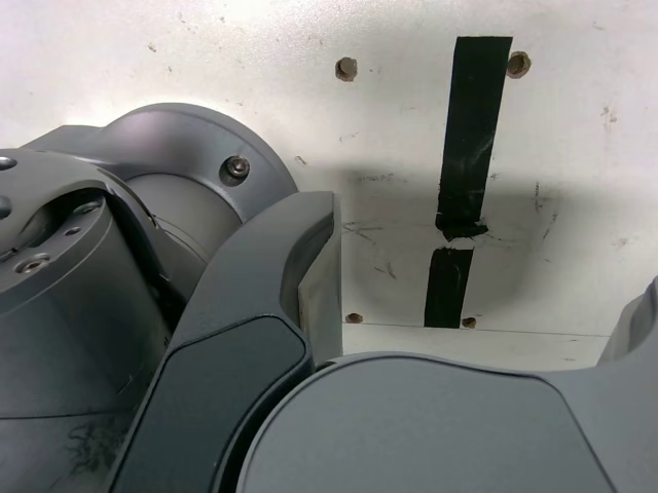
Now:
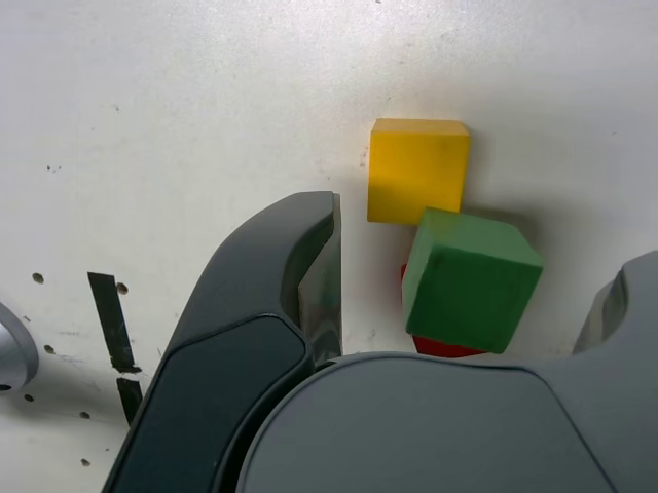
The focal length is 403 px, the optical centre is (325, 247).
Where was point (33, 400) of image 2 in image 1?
hidden
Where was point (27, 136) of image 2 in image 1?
out of view
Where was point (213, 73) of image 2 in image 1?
out of view
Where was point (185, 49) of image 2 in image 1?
out of view
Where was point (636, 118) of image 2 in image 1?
out of view
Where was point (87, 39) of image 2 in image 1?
out of view
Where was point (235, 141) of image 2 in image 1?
out of view
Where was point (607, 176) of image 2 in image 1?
out of view
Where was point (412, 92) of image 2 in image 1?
out of view
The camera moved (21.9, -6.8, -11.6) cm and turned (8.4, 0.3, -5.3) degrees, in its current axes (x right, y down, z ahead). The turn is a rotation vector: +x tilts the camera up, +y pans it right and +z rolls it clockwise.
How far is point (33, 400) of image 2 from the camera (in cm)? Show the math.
Match in image 1: hidden, so can't triangulate
Depth by eye ≈ 34.9 cm
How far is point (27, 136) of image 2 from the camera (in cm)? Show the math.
Match in image 1: out of view, so can't triangulate
Depth by eye ≈ 23.5 cm
